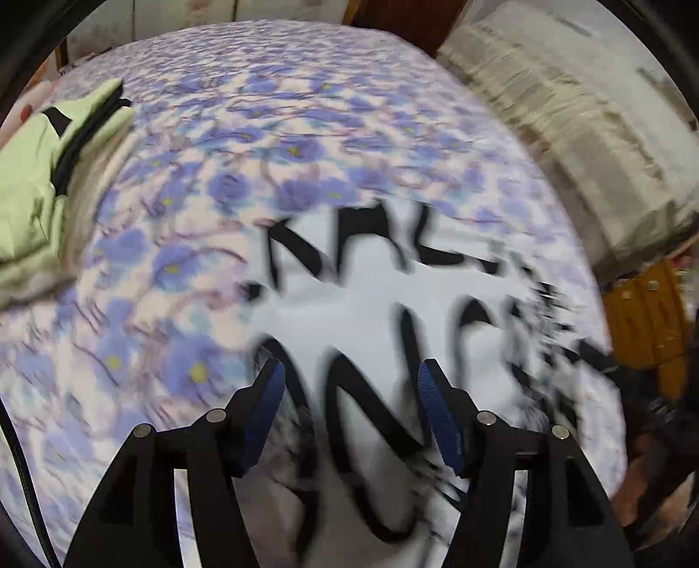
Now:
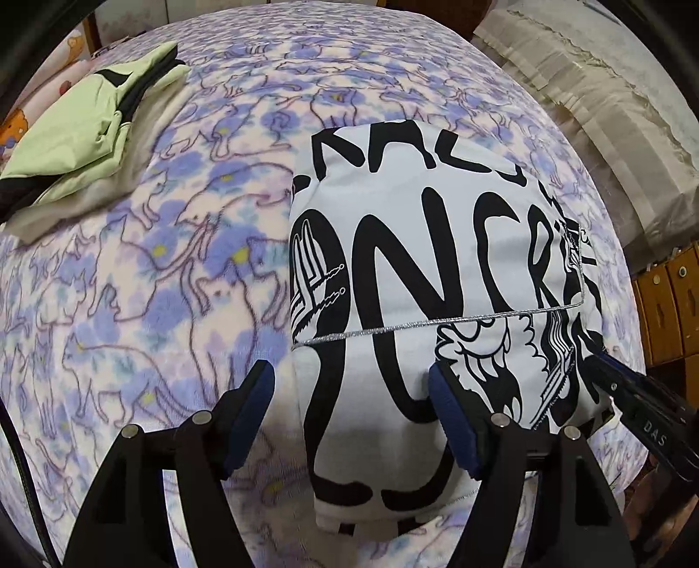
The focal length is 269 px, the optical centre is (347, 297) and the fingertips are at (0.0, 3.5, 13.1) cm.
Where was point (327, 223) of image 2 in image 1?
[286, 355]
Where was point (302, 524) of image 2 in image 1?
out of view
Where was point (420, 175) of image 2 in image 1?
[388, 284]
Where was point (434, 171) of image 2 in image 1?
[403, 276]
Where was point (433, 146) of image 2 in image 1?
[402, 234]
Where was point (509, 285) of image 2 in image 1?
[483, 395]
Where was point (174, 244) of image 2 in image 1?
[128, 356]
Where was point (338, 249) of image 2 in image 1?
[299, 387]
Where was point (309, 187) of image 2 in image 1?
[266, 300]
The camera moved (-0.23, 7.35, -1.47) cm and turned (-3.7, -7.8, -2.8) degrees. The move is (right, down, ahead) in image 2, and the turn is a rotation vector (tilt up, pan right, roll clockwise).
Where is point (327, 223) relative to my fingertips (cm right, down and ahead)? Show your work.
In image 1: (286, 355)
Lens distortion: small
With the camera's turn undone = (286, 355) rotated by (3.7, 7.8, 2.8) degrees = (322, 334)
Shift in y = 334 - 223 = 111 px
Pixels from centre = 334 - 297 = 37 px
Depth = (focal length × move down - pixels from centre × move ahead) / shift = (269 × 7.35 - 37 × (-1.47)) / 111 = (1977.15 - (-54.39)) / 111 = 2031.54 / 111 = 18.3 cm
Right of the camera ≈ -1.5 cm
Down from the camera ≈ -5.2 cm
Offset = (right, down, depth) - fingertips = (-1.5, -5.2, 18.3) - (0.0, 3.5, 13.1) = (-1.5, -8.7, 5.2) cm
Between the fingers? no
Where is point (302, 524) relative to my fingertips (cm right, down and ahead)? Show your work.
In image 1: out of view, so can't triangulate
Estimated depth ≈ 14.6 cm
Right of the camera ≈ -3.4 cm
Down from the camera ≈ 17.1 cm
Offset = (right, down, depth) - fingertips = (-3.4, 17.1, 14.6) - (0.0, 3.5, 13.1) = (-3.4, 13.6, 1.5) cm
Between the fingers? no
